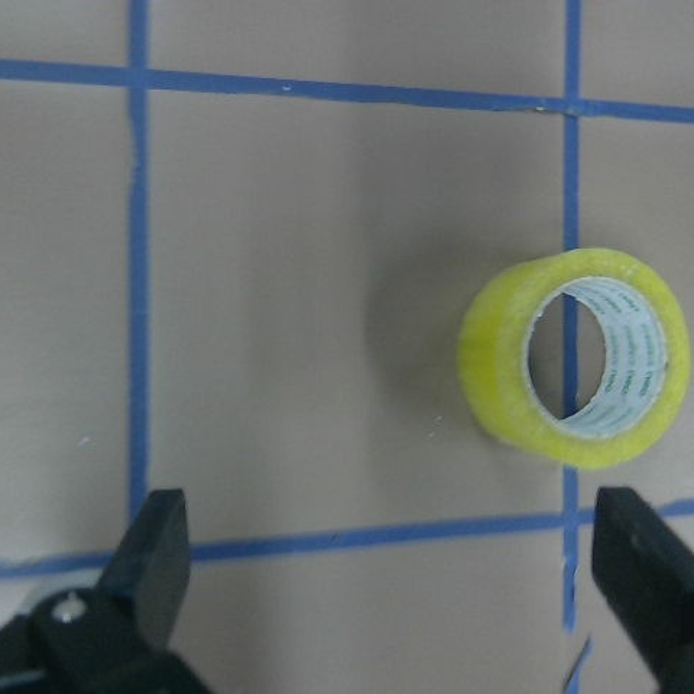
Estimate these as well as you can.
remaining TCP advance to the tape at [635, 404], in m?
~0.20 m
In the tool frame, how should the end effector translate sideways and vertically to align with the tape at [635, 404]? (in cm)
14 cm right; 4 cm down
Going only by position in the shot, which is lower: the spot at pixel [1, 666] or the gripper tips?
the spot at pixel [1, 666]
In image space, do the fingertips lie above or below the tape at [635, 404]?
below
